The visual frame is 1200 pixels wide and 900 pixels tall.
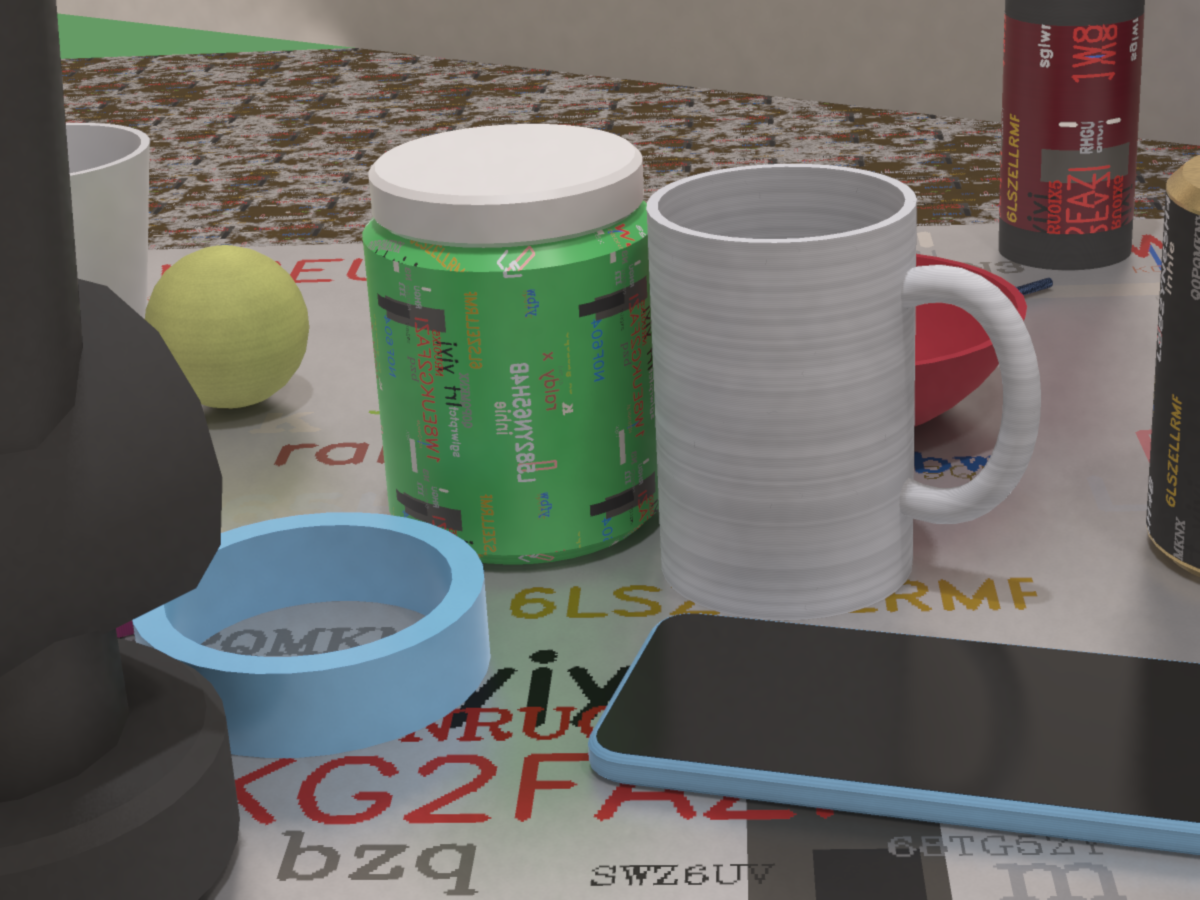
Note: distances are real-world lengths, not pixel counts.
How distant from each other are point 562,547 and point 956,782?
16.4 cm

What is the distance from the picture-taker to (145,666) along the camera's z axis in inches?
19.72

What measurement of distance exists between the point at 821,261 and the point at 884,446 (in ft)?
0.196

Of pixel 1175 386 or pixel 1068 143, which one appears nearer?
pixel 1175 386

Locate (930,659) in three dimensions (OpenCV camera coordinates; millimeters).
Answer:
(84, 54, 540)

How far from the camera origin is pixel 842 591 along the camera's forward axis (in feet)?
1.900

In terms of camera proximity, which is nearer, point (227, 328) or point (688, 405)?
point (688, 405)

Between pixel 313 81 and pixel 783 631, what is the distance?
4426mm

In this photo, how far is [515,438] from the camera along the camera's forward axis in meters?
0.597

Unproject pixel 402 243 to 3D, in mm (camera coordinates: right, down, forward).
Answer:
(-55, -58, 592)

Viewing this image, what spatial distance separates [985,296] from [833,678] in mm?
107

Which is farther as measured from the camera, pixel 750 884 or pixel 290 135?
pixel 290 135

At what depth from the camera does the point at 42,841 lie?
0.436 metres

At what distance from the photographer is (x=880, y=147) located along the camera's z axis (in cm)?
409.3

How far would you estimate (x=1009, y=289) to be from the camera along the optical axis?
2.326 ft

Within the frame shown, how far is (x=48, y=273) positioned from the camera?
16.41 inches

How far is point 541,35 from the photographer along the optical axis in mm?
4801
